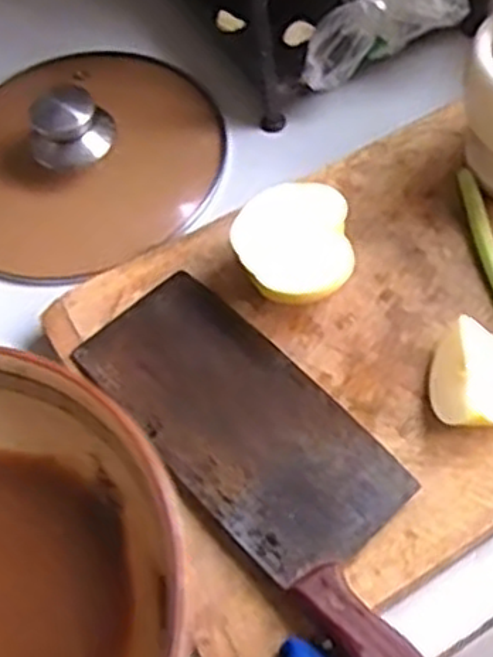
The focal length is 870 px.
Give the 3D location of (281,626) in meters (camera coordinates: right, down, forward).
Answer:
(0.020, 0.160, 0.504)

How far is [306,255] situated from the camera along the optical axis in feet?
1.878

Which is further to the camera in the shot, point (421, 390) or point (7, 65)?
point (7, 65)

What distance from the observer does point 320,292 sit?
0.571 m

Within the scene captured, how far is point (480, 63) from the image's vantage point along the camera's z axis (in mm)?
553

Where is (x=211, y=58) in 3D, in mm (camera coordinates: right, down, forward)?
(-37, -282, 881)

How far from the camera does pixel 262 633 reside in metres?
0.504

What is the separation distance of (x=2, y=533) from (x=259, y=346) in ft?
0.767

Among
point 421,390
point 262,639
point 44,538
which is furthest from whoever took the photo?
point 421,390

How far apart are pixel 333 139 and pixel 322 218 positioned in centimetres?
18.2

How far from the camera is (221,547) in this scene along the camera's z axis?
20.61 inches

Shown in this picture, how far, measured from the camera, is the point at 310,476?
533mm

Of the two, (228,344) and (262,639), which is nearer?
(262,639)

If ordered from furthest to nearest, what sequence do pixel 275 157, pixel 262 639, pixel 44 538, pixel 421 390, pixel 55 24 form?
pixel 55 24
pixel 275 157
pixel 421 390
pixel 262 639
pixel 44 538

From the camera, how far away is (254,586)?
1.686 ft

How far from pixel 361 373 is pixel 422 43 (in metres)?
0.323

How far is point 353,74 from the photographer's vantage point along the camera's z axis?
703mm

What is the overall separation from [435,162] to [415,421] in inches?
8.37

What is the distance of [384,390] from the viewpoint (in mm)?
569

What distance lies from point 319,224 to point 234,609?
23.8cm

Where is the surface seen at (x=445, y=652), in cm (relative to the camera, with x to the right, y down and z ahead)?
(11.4, 18.1, 52.3)

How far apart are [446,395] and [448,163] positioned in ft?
0.677

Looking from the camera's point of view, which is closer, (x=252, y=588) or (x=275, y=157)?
(x=252, y=588)
